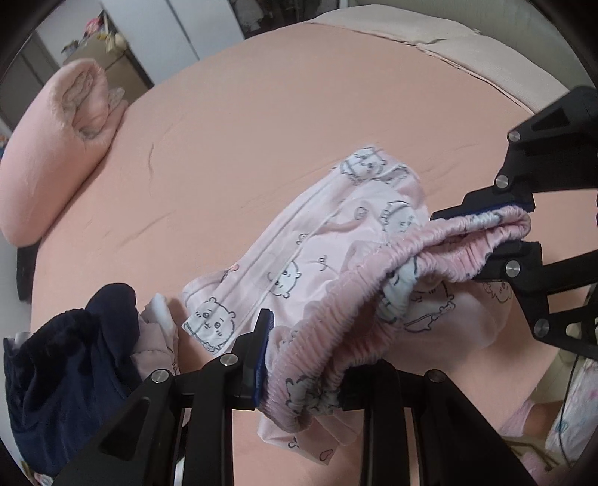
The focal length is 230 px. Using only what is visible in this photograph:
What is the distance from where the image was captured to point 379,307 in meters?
0.069

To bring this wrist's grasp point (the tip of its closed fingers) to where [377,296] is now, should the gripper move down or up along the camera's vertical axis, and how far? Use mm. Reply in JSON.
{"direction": "up", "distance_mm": 22}

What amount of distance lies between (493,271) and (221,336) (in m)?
0.173

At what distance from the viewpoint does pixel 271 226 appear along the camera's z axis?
208mm

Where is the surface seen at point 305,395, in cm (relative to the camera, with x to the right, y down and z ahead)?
(0.3, 4.5, 6.7)

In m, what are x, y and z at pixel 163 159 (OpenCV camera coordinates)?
(-0.254, -0.186, 0.360)

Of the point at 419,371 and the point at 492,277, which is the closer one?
the point at 492,277

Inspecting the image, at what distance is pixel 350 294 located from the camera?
6.7 cm

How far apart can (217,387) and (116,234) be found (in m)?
0.386

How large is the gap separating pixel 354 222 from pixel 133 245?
12.12 inches

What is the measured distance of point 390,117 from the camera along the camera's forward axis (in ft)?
0.893

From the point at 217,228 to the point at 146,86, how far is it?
72.75 inches

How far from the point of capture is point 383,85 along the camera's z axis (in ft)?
1.031

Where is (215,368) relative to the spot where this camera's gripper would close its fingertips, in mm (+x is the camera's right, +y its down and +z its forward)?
(-28, 4, -60)

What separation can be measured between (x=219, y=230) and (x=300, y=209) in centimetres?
10.1

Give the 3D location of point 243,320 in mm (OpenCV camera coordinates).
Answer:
(-41, 49, 171)

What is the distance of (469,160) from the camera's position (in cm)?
21.7

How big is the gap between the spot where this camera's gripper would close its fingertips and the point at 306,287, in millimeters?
54

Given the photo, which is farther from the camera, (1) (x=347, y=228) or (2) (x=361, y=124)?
(2) (x=361, y=124)

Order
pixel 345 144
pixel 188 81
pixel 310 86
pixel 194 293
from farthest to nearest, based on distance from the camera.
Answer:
pixel 188 81 > pixel 310 86 > pixel 345 144 > pixel 194 293

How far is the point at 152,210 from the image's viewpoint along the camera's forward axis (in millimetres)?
303

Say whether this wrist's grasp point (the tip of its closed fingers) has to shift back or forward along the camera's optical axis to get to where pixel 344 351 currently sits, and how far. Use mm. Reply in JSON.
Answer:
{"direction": "back", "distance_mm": 61}

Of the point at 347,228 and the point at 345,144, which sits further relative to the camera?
the point at 345,144

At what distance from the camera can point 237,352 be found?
0.082 metres

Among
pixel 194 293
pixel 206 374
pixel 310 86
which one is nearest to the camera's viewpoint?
pixel 206 374

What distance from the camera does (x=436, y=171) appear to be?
0.221 m

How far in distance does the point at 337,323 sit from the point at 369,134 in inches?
11.08
